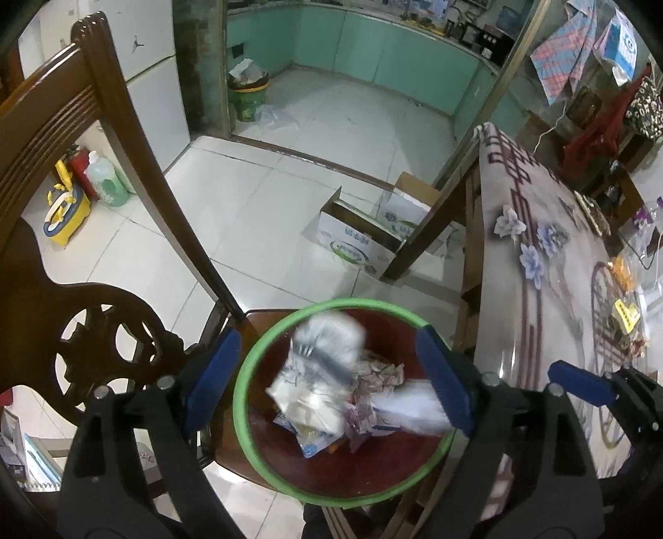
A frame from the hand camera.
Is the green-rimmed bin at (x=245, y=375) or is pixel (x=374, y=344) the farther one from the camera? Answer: pixel (x=374, y=344)
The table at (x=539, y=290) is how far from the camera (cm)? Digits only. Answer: 23.9
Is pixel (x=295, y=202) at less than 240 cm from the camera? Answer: Yes.
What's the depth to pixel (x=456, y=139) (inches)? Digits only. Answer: 70.0
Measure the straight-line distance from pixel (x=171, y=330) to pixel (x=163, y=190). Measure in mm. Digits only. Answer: 826
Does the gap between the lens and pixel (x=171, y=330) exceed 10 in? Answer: Yes.
